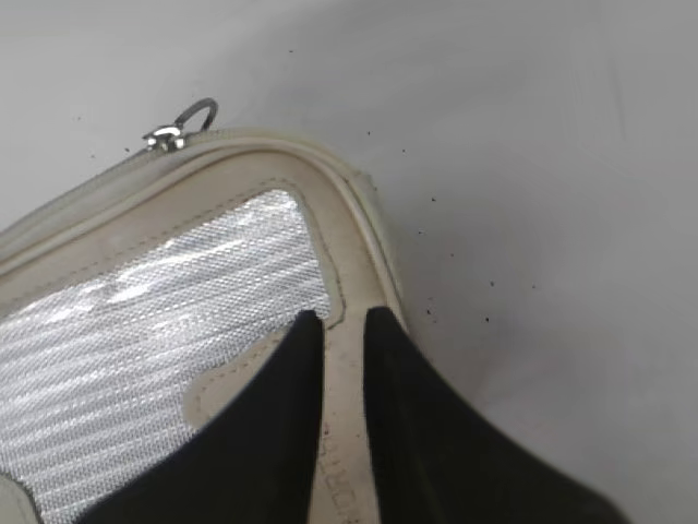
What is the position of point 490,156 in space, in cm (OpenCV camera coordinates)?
(8.0, -4.9, 30.8)

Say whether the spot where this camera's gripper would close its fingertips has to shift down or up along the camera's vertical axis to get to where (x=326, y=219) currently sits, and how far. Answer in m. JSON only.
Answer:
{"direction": "up", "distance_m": 0.032}

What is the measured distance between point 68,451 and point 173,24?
25.5 centimetres

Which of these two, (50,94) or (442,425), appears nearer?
(442,425)

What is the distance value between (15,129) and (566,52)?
33.0 centimetres

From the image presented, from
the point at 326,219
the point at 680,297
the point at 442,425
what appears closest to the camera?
the point at 442,425

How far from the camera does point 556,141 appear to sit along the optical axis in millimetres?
307

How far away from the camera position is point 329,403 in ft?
0.504

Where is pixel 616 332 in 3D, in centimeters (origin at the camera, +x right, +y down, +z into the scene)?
(14.3, 4.9, 29.2)

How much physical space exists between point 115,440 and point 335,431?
0.069 m

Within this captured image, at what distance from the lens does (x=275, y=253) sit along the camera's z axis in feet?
0.529

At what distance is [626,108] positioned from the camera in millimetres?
307

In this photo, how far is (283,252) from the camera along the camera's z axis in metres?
0.161

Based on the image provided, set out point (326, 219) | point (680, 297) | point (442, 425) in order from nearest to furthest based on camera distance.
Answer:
point (442, 425)
point (326, 219)
point (680, 297)

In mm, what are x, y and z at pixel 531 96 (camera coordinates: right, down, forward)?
(104, -84, 310)

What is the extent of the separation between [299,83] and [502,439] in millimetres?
279

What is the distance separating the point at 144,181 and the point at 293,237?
0.049m

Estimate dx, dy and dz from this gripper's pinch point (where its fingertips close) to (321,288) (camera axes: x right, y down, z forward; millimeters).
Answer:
(-8, -12, 37)

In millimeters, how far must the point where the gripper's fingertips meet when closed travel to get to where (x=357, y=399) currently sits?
37

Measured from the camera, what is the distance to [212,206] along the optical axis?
6.45 inches

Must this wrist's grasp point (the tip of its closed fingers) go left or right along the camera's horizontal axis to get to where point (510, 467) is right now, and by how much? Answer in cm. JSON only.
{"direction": "right", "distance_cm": 2.0}

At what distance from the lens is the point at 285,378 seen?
0.088 m

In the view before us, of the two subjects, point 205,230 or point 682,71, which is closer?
point 205,230

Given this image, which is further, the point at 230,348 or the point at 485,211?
the point at 485,211

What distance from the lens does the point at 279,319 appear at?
0.526 ft

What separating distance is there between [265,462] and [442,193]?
25.5 cm

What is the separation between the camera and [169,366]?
0.165 metres
